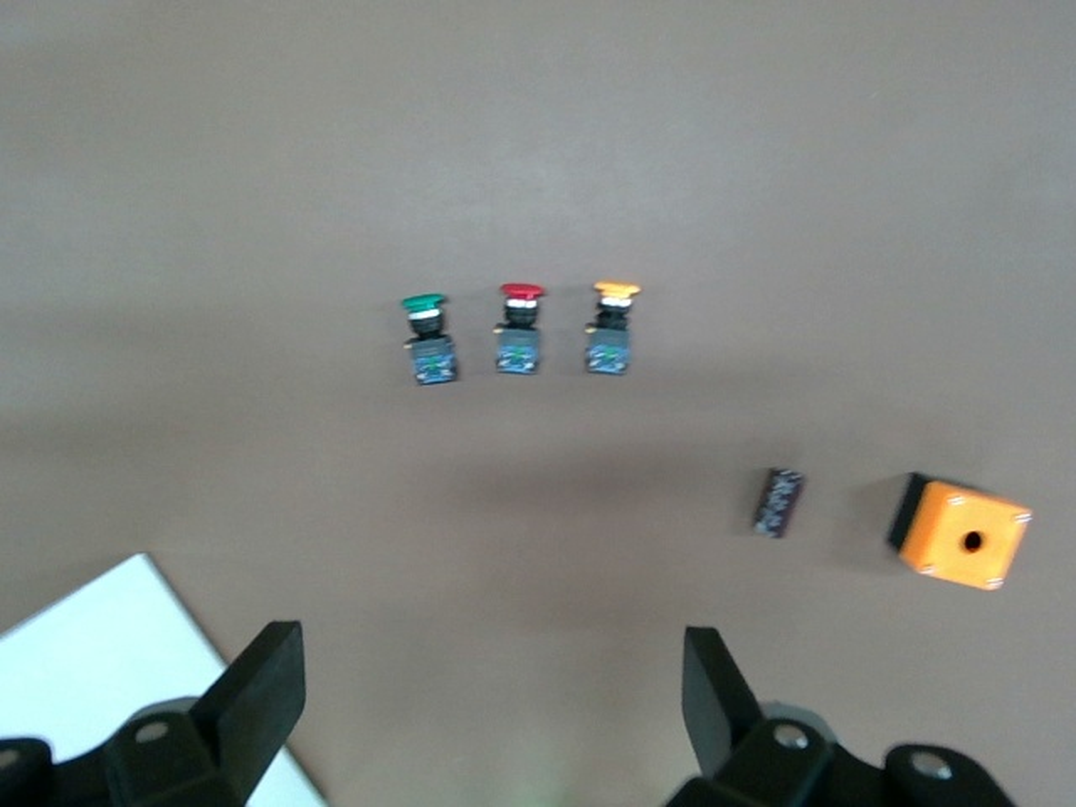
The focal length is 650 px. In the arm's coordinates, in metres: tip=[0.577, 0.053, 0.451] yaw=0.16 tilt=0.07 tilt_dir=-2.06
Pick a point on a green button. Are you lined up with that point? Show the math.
Green button: at (427, 337)
Going straight down, the gripper lands at: (546, 386)
Offset right in the image ≈ -0.105 m
Offset up in the image ≈ 0.049 m
Image right, in the arm's axes = (cos(yaw), sin(yaw)) = (cos(0.16), sin(0.16)) = (0.987, 0.159)
Image up, in the arm's axes = (-sin(yaw), cos(yaw)) = (-0.159, 0.987)
Move = offset right * image right + offset up * image up = -0.105 * (0.987, 0.159) + 0.049 * (-0.159, 0.987) = (-0.111, 0.032) m
Goal = tip + move = (0.577, 0.053) + (-0.111, 0.032) = (0.466, 0.085) m
Distance to move = sqrt((-0.111)^2 + 0.032^2) = 0.116 m
Lined up (within 0.02 m)? 0.116 >= 0.02, so no
